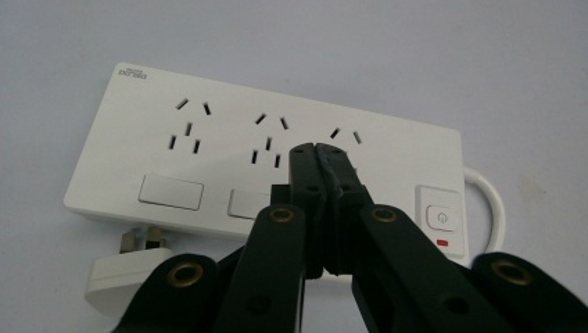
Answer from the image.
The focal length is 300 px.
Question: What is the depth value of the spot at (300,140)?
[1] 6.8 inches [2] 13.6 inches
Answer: 1

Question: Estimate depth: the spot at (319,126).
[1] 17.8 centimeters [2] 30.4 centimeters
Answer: 1

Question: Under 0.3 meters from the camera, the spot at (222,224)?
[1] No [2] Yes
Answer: 2

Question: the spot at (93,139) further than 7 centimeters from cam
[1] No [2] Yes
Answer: 2

